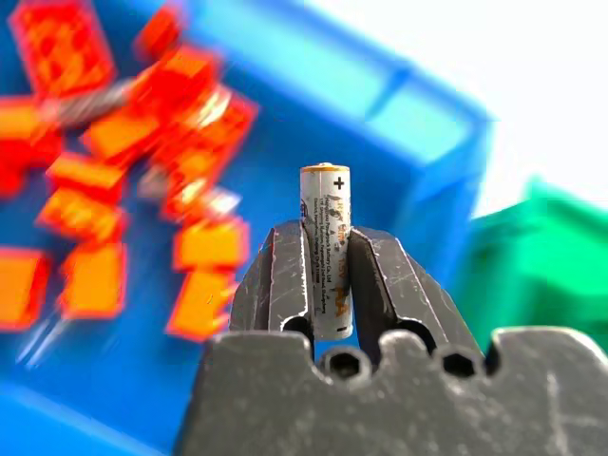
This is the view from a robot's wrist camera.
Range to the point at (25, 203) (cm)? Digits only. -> 18.2
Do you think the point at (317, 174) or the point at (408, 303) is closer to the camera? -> point at (408, 303)
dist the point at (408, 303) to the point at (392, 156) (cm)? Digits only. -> 18.0
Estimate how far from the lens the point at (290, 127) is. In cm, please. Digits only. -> 22.8
